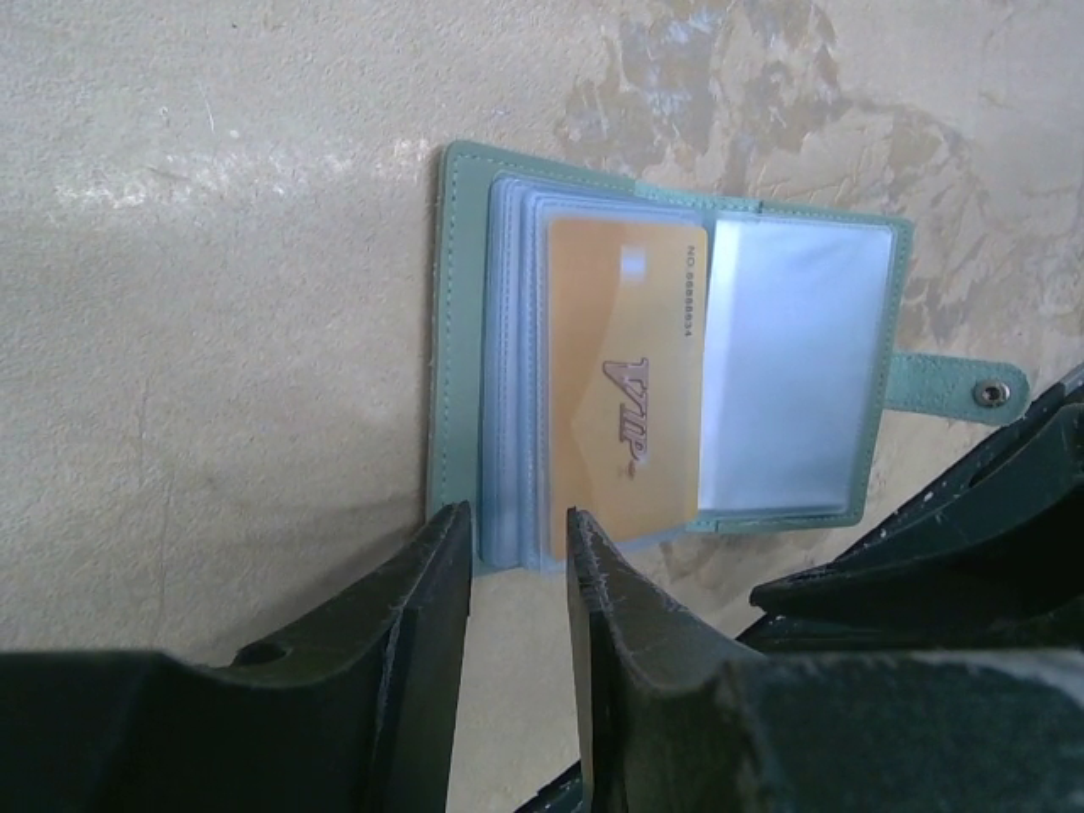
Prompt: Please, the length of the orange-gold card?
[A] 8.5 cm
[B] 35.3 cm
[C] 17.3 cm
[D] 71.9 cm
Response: A

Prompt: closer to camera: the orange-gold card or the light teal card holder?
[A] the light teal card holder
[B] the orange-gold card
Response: B

